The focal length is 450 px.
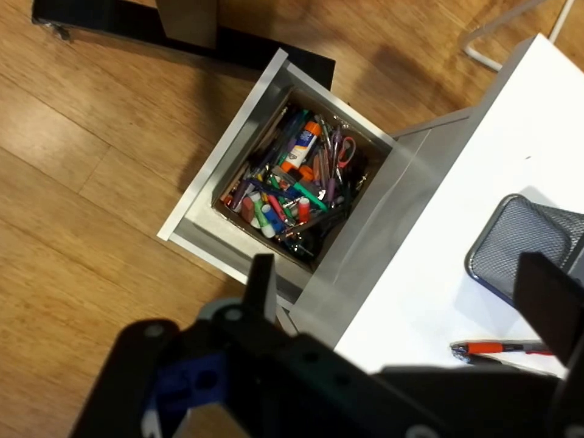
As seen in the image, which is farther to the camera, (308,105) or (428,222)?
(308,105)

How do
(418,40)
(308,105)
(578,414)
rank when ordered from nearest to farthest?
(578,414) < (308,105) < (418,40)

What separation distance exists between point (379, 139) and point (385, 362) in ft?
1.253

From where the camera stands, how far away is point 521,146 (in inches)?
17.55

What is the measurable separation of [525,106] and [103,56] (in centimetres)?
96.8

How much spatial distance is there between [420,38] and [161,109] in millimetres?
709

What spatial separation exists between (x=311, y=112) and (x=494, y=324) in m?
0.447

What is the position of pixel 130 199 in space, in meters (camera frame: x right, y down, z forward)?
(-0.393, -0.048, 1.108)

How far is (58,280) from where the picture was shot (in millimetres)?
1096

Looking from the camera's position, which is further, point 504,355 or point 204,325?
point 504,355

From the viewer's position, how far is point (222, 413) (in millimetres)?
1187

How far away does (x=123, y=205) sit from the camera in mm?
1106

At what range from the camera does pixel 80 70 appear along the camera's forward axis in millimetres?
1072

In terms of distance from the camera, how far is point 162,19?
2.621ft

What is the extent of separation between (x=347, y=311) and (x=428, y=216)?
5.10 inches

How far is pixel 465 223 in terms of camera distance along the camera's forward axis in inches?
17.51

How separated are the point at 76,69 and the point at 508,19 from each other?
103.2cm

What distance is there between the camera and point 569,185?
455 mm

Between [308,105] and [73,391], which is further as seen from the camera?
[73,391]

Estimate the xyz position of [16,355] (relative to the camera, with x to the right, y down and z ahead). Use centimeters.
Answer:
(-65.6, 32.6, 109.4)

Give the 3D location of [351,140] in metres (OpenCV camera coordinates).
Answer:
(0.102, -0.133, 0.757)

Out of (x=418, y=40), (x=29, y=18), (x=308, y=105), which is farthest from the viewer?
(x=418, y=40)

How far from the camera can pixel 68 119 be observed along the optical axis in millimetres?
1075
